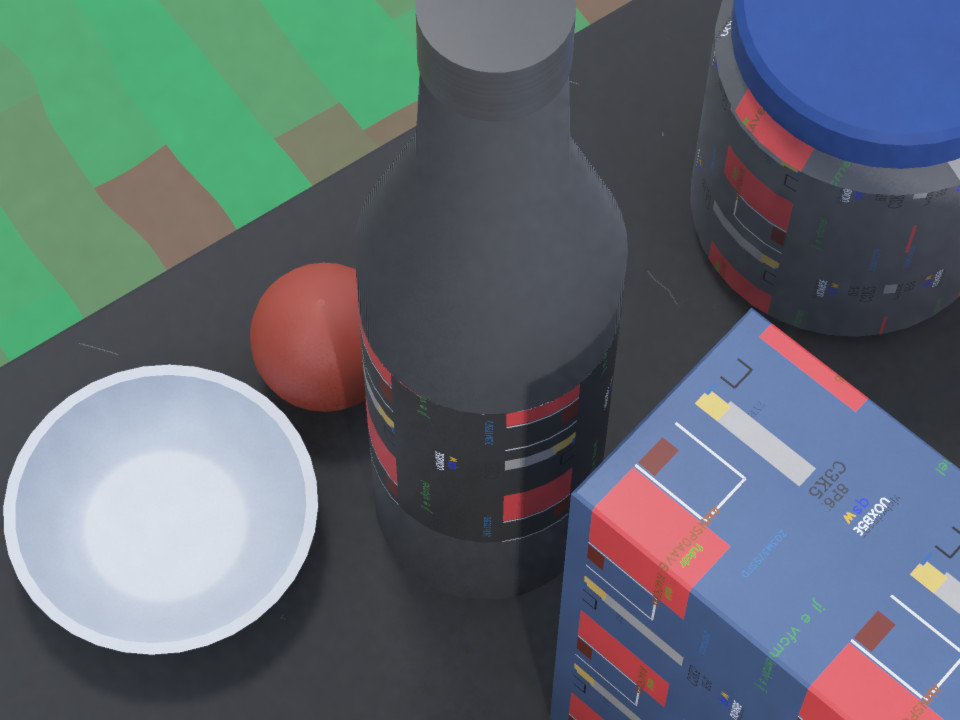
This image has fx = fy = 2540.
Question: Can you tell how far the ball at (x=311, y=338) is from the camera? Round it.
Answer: about 66 centimeters

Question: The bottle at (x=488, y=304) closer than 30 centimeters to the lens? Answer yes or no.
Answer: no

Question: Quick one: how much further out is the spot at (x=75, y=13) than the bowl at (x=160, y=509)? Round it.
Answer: about 112 centimeters

